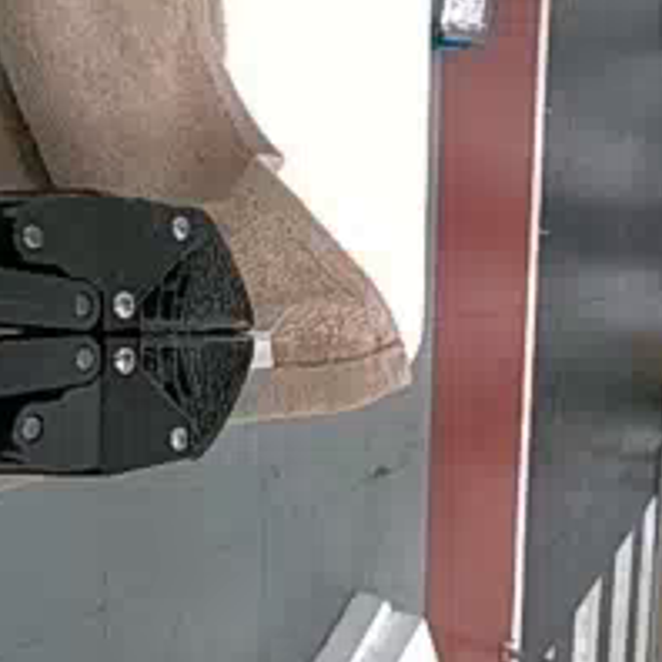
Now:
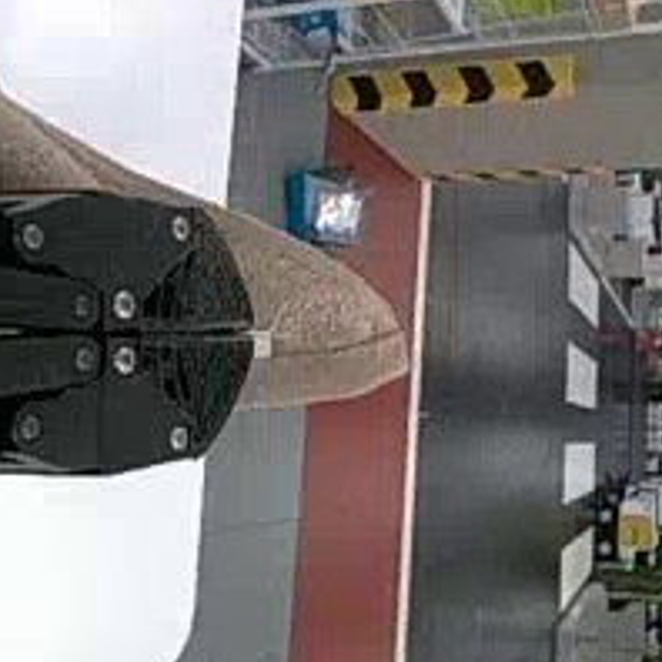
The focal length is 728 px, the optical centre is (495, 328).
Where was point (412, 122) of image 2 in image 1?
out of view
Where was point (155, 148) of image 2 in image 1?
out of view
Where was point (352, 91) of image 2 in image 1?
out of view
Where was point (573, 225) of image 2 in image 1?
out of view
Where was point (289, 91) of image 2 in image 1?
out of view
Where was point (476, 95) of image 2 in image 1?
out of view
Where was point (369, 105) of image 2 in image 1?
out of view
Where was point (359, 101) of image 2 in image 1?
out of view
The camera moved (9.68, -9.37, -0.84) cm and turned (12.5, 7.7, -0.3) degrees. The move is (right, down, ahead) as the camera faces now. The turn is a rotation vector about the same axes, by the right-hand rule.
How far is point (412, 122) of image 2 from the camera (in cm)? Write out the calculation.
Match in image 1: out of view, so can't triangulate
Depth by eye ≈ 254.2 cm
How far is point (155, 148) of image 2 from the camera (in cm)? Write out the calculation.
Match in image 1: out of view, so can't triangulate
Depth by eye ≈ 50.4 cm
